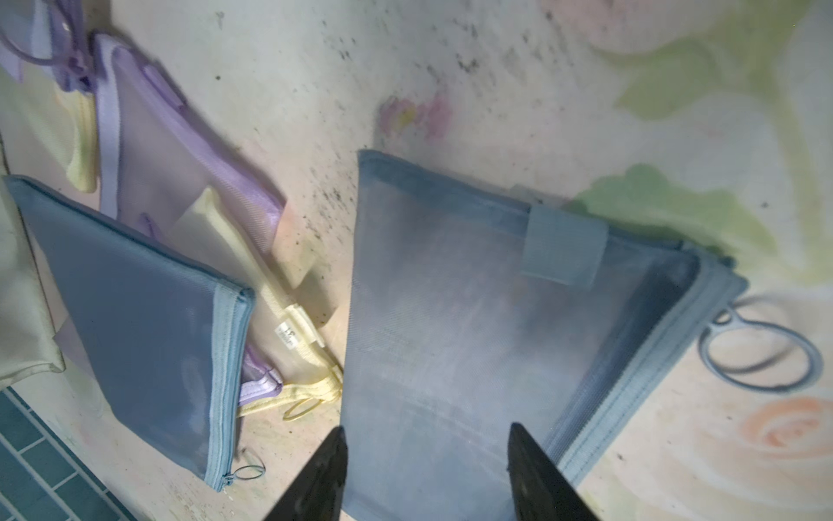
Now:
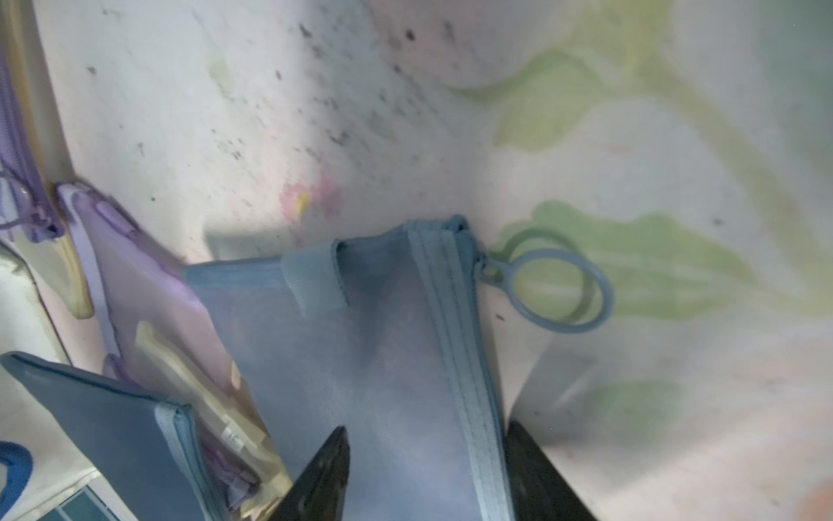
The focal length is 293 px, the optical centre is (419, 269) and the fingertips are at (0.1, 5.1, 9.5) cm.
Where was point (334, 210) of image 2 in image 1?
[438, 133]
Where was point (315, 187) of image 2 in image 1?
[424, 107]
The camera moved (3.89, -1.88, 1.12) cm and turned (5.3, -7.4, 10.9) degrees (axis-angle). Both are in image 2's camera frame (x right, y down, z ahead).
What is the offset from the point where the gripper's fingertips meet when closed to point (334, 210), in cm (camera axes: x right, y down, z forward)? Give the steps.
Match in image 1: (438, 133)
Lens distortion: small
Corrected for the turn = (438, 133) rotated by (-5.3, 7.4, -10.9) degrees = (452, 159)
Disparity in x = 452 - 334 = 118 px
Pixels from centre = 452 - 419 = 33 px
Depth = (focal length · move right - pixels from centre · move ahead) / disparity = (293 · 3.89 - 33 · 1.12) / 118 = (1139.77 - 36.96) / 118 = 1102.81 / 118 = 9.3 cm
Right of the camera = (x - centre x) · depth / focal length = (334 - 419) · 9.3 / 293 = -2.7 cm
Down from the camera = (y - centre y) · depth / focal length = (210 - 269) · 9.3 / 293 = -1.9 cm
From the fingertips = (right, down, depth) - fingertips = (-2.7, -1.9, 9.3) - (0.1, 5.1, 9.5) = (-2.8, -7.0, -0.2) cm
Between the fingers? no
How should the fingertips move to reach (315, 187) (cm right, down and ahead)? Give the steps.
Match in image 1: (424, 107)
Lens distortion: small
Corrected for the turn = (424, 107) rotated by (-5.3, 7.4, -10.9) degrees = (434, 138)
Disparity in x = 434 - 315 = 119 px
Pixels from centre = 434 - 419 = 15 px
Depth = (focal length · move right - pixels from centre · move ahead) / disparity = (293 · 3.89 - 15 · 1.12) / 119 = (1139.77 - 16.8) / 119 = 1122.97 / 119 = 9.4 cm
Right of the camera = (x - centre x) · depth / focal length = (315 - 419) · 9.4 / 293 = -3.3 cm
Down from the camera = (y - centre y) · depth / focal length = (187 - 269) · 9.4 / 293 = -2.6 cm
From the fingertips = (right, down, depth) - fingertips = (-3.3, -2.6, 9.4) - (0.1, 5.1, 9.5) = (-3.4, -7.7, -0.1) cm
Between the fingers? no
